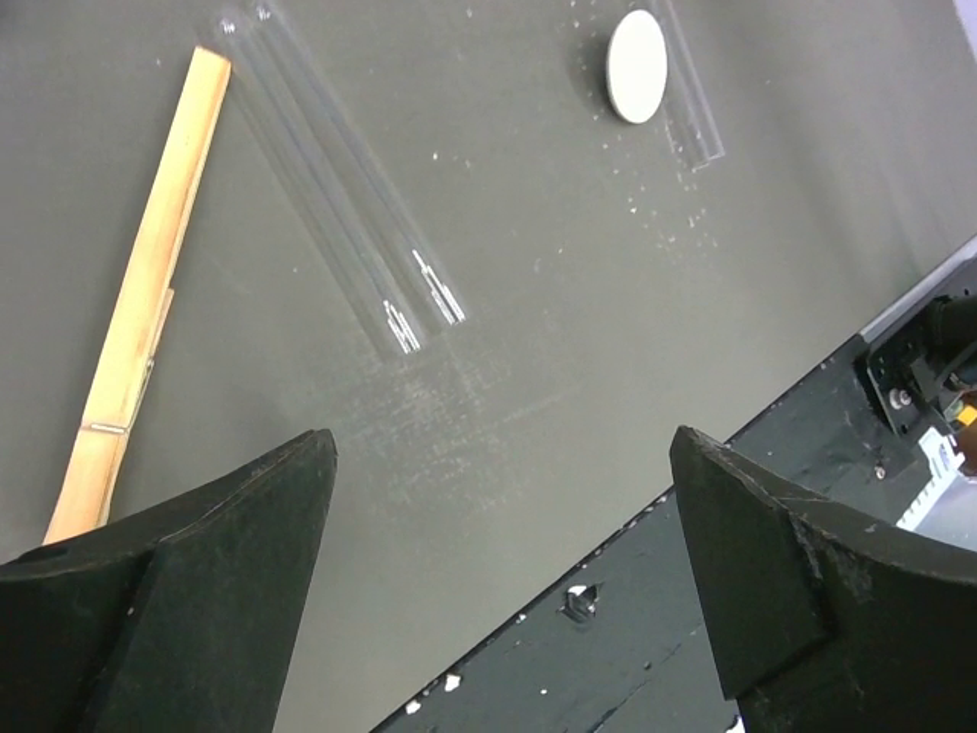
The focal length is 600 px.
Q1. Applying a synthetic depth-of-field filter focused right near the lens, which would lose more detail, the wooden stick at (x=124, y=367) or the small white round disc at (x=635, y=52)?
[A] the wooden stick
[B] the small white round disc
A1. B

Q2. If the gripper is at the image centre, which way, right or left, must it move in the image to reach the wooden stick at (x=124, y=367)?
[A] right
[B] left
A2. B

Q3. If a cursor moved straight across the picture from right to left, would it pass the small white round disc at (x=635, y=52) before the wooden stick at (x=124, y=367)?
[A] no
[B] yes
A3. B

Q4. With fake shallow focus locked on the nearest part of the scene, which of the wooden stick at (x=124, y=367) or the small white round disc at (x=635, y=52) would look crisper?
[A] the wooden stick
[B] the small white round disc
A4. A

